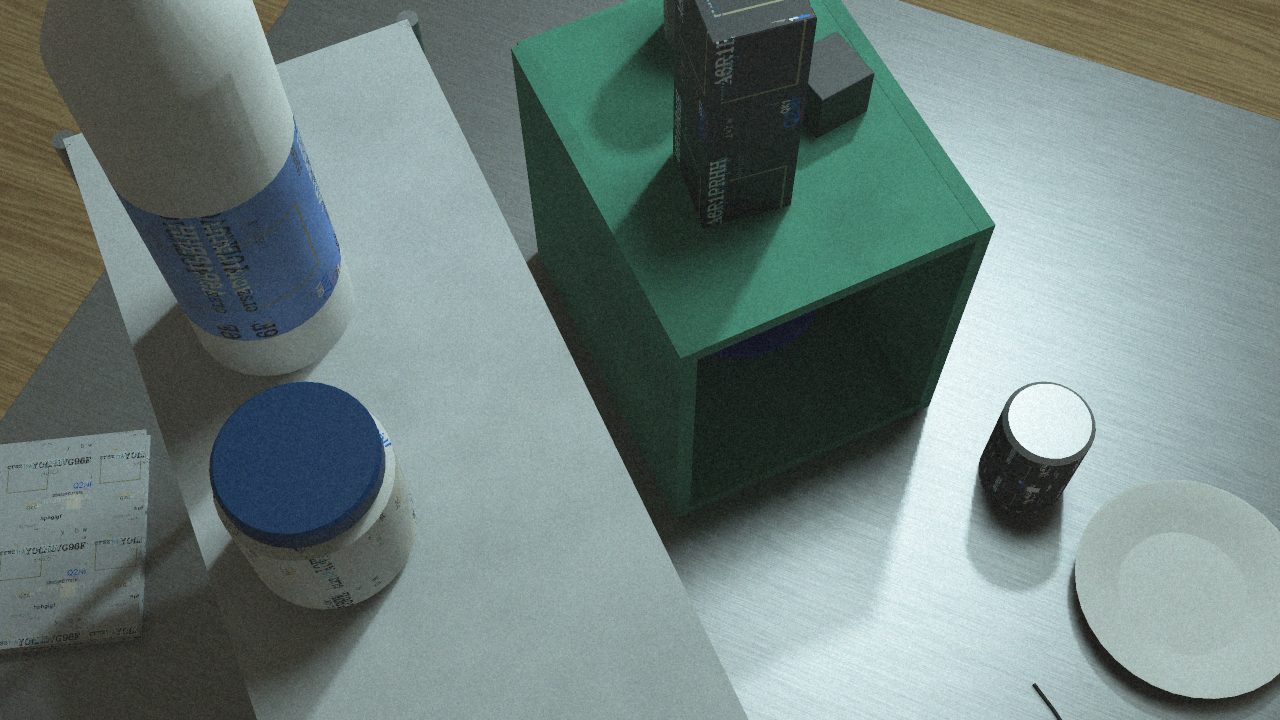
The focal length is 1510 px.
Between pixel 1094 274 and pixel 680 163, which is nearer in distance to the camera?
pixel 680 163

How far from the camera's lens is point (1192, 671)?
3.964 ft

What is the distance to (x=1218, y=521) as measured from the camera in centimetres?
126.6

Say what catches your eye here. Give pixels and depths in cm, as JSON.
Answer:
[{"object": "box", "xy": [740, 102], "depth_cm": 95.1}, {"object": "jar", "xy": [313, 495], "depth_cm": 67.4}]

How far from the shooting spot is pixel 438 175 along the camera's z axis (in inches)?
34.16

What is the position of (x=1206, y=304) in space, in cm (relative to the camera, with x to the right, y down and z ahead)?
(51.6, -5.1, 137.6)

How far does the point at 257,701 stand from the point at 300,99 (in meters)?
0.36

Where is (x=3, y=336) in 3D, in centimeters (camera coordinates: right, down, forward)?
(-95.9, -3.5, 227.5)

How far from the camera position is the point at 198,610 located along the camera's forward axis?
125.1 centimetres

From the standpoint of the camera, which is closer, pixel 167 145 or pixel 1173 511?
pixel 167 145

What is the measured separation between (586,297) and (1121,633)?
1.692 ft

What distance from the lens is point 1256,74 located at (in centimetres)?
247.8

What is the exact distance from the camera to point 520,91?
117.9 centimetres

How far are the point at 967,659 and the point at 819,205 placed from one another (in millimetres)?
407

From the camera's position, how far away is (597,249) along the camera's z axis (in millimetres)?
1141

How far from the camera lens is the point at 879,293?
4.261ft

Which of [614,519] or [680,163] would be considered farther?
[680,163]

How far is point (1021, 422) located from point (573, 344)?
40.3cm
